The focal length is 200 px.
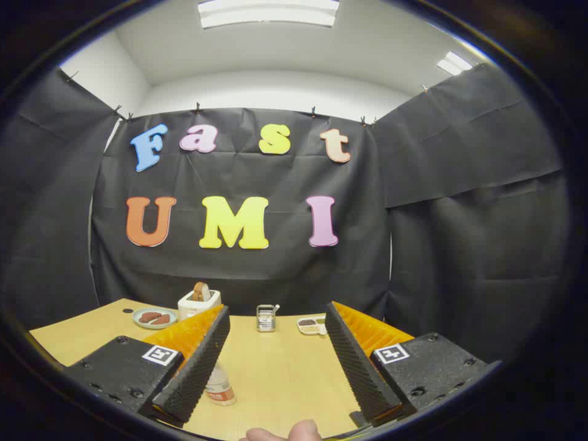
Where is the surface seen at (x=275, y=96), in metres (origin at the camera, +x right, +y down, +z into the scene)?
(-0.115, -1.129, 1.299)

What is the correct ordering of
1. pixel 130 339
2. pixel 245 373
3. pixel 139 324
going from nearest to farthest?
pixel 130 339 → pixel 245 373 → pixel 139 324

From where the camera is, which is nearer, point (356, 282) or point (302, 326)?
point (302, 326)

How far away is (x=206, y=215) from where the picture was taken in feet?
3.180

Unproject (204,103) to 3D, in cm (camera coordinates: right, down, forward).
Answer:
(-67.0, -107.1, 120.0)

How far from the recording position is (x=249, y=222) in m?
0.993

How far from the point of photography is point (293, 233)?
100.3 cm

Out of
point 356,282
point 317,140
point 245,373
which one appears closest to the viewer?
point 245,373

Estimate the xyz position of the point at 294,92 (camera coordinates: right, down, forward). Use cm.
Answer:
(3.7, -121.8, 133.8)

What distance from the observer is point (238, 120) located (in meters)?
1.158

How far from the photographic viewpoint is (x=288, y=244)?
0.984 m

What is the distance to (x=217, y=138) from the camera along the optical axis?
110.5cm

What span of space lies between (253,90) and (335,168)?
1041mm

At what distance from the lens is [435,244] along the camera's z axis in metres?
0.756

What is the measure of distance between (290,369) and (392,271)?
2.727ft

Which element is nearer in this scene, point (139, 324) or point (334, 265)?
point (139, 324)

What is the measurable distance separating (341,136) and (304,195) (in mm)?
580

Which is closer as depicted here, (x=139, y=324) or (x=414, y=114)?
(x=139, y=324)

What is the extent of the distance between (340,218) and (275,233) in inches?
14.07

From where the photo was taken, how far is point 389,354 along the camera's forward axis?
6.3 cm

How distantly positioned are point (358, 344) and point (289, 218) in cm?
94.6

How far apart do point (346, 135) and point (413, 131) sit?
47.7 cm

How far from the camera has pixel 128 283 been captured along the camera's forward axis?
0.788 m
